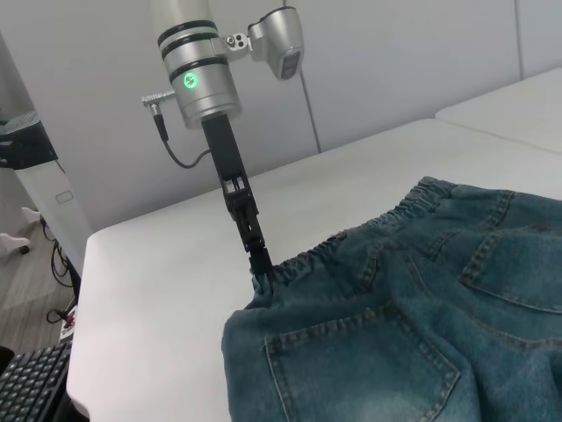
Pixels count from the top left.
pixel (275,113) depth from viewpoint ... 83.0 cm.
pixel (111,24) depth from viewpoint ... 71.8 cm.
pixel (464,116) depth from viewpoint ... 85.2 cm.
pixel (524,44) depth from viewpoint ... 90.5 cm.
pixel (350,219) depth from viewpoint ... 62.2 cm.
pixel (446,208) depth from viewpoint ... 55.8 cm.
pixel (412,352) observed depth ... 38.5 cm.
